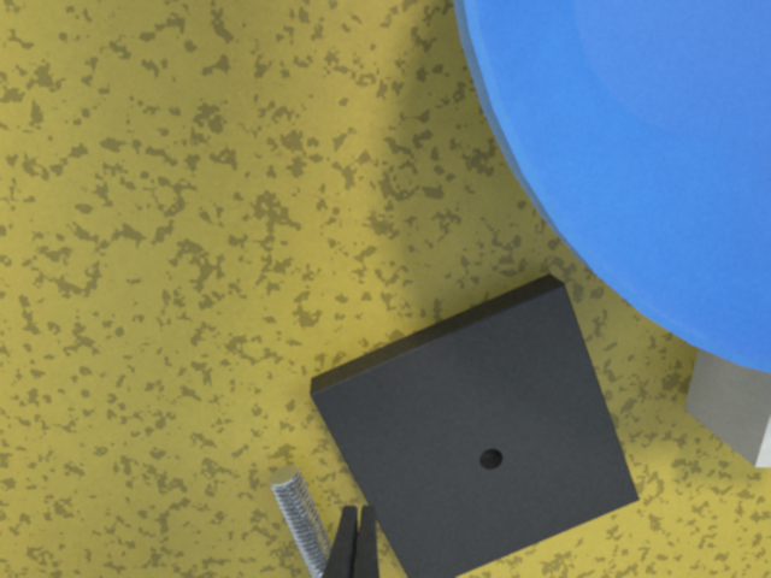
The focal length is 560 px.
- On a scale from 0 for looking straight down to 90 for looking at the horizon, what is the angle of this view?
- approximately 17°
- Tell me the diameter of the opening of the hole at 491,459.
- approximately 0.7 cm
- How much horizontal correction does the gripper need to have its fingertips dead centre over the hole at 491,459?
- approximately 4.1 cm
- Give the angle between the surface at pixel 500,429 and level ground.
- approximately 0°
